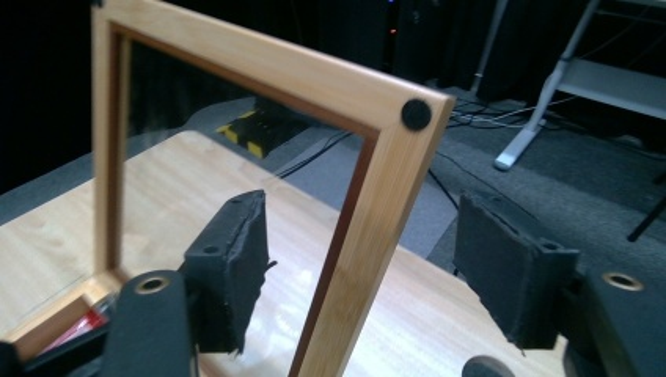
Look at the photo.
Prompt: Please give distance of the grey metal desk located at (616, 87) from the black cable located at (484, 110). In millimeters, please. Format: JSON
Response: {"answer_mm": 555}

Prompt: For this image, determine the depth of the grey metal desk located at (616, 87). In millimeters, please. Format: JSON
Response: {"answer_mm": 1393}

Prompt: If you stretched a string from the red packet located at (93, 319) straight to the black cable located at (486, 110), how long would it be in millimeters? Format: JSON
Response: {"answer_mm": 1918}

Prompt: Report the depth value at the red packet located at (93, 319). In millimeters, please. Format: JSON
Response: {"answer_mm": 283}

